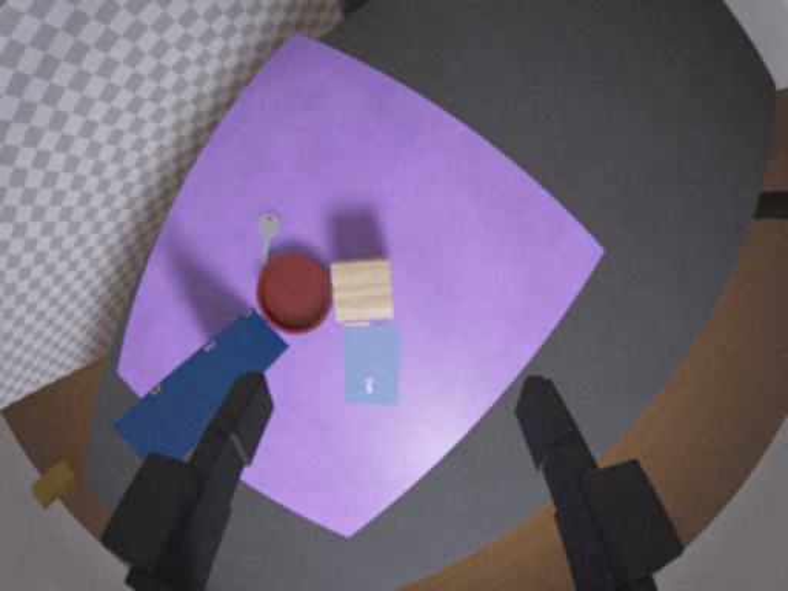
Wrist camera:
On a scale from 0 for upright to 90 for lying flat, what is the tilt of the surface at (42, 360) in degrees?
Approximately 0 degrees.
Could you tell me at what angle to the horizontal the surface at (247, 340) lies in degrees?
Approximately 63 degrees.
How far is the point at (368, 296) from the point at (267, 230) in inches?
Approximately 4.8 inches.
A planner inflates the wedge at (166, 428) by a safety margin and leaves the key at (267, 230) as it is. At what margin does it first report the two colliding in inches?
Approximately 1.7 inches.
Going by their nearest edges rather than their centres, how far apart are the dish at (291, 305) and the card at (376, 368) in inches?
Approximately 0.7 inches.
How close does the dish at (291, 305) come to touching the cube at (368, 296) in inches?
Approximately 0.3 inches.
